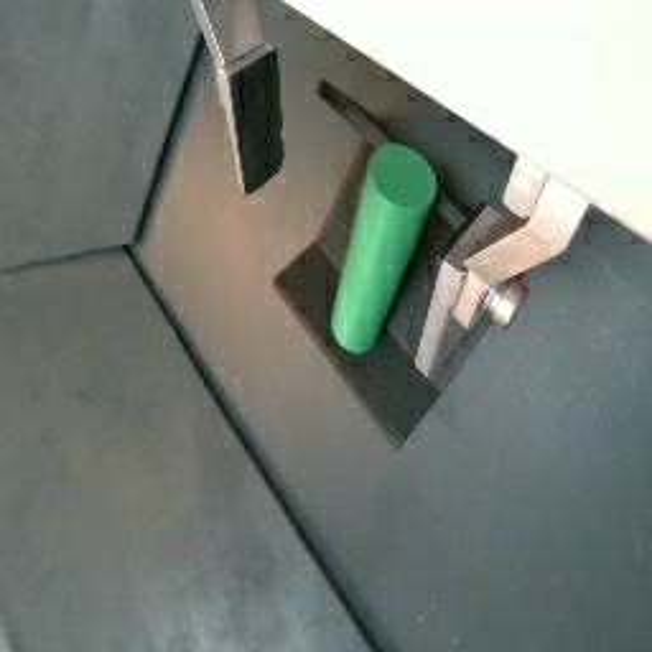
Length of the straight line joining the surface at column 505, row 503 and the surface at column 340, row 52, in centimetres?
25.0 cm
Quick one: the surface at column 416, row 161 nearer the lens than the surface at column 441, row 332? True or false?
false
How much more depth does the surface at column 87, row 26 have than the surface at column 418, row 431, in centimetres?
4.9 cm
Kindly provide the distance between the surface at column 418, row 431 and the surface at column 154, row 569. Give it in centimetres.
22.2 cm
Between the surface at column 87, row 26 and the surface at column 416, row 161, what's the distance, in centimetres?
29.7 cm
How far does the camera sit from the surface at column 505, row 503, in centimetres?
24.6 cm
Let me know the depth of the surface at column 154, row 569. Give it in centimetres.
31.2 cm
Distance of the surface at column 340, row 52 from camera < 67 cm? True or false?
true
